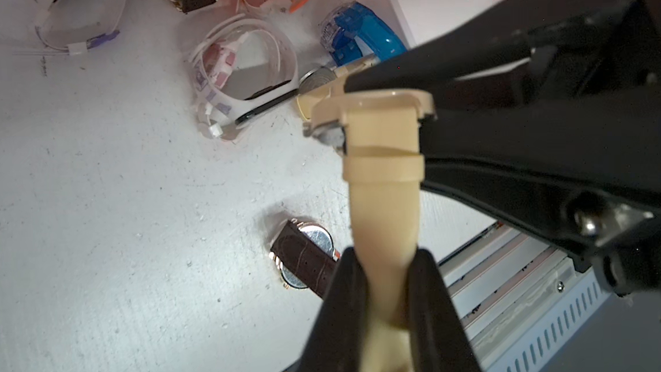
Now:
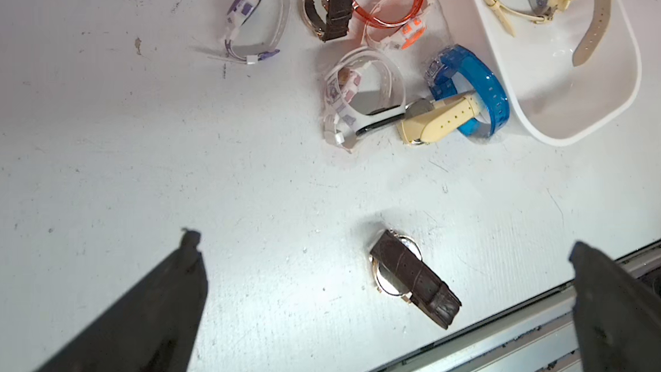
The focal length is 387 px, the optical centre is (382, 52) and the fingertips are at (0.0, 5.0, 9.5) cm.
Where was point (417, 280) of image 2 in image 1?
[320, 277]
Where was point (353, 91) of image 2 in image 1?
[226, 73]
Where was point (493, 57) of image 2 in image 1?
[395, 13]
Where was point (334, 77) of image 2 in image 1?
[199, 58]
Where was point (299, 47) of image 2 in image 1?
[152, 23]
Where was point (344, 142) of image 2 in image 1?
[223, 134]
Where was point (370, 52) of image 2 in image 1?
[248, 20]
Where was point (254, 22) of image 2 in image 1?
out of view
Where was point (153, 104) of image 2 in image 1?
out of view
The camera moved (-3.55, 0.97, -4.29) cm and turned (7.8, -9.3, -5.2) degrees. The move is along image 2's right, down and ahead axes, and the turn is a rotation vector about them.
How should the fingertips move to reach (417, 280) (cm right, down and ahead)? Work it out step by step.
Match in image 1: (320, 277)
Lens distortion: small
Corrected for the turn = (320, 277) rotated by (-7.8, 9.3, 5.2) degrees = (356, 345)
Parallax in y = 345 - 280 = 65 px
Pixels from centre = 345 - 52 = 293 px
Depth = (focal length * move down - pixels from centre * move ahead) / parallax = (387 * 0.97 - 293 * (-4.29)) / 65 = (375.39 - (-1256.97)) / 65 = 1632.36 / 65 = 25.1 cm
Right of the camera ~ 2.3 cm
Down from the camera ~ 13.8 cm
Offset = (right, down, depth) - fingertips = (2.3, 13.8, 25.1) - (0.0, 5.0, 9.5) = (2.3, 8.8, 15.6) cm
Would the fingertips close on that exact spot? no
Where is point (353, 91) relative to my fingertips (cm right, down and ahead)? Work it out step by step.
Match in image 1: (226, 73)
Lens distortion: small
Corrected for the turn = (226, 73) rotated by (-7.8, 9.3, 5.2) degrees = (290, 113)
Parallax in x = 290 - 353 = -63 px
Pixels from centre = 290 - 382 = -92 px
Depth = (focal length * move right - pixels from centre * move ahead) / parallax = (387 * (-3.55) - (-92) * (-4.29)) / (-63) = (-1373.85 - 394.68) / (-63) = -1768.53 / (-63) = 28.1 cm
Right of the camera = (x - centre x) * depth / focal length = (353 - 382) * 28.1 / 387 = -2.1 cm
Down from the camera = (y - centre y) * depth / focal length = (91 - 52) * 28.1 / 387 = 2.8 cm
Offset = (right, down, depth) - fingertips = (-2.1, 2.8, 28.1) - (0.0, 5.0, 9.5) = (-2.1, -2.2, 18.6) cm
Would the fingertips close on that exact spot? no
